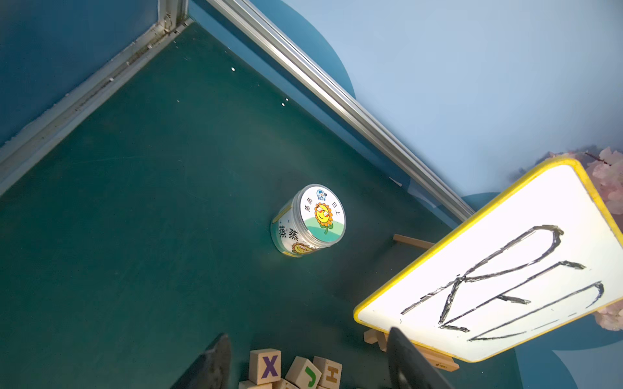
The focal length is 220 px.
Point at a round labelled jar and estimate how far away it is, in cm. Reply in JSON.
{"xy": [308, 226], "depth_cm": 27.3}
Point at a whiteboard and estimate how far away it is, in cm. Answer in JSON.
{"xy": [526, 268], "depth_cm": 26.7}
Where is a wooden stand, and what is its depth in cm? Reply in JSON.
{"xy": [440, 361], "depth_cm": 37.5}
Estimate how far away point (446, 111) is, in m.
0.440
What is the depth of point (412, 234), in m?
0.556
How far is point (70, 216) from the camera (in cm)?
22.0
